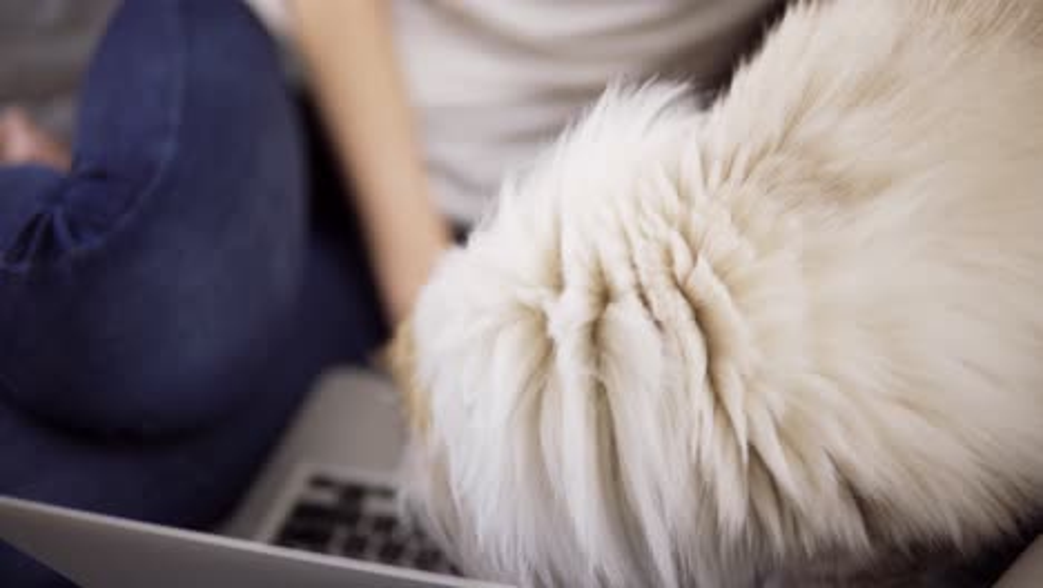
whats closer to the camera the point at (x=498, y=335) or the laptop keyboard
point at (x=498, y=335)
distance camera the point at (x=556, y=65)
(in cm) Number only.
86.6
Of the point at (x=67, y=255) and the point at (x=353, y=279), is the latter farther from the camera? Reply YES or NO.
YES
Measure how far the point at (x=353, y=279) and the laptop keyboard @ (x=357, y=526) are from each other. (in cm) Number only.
21.6
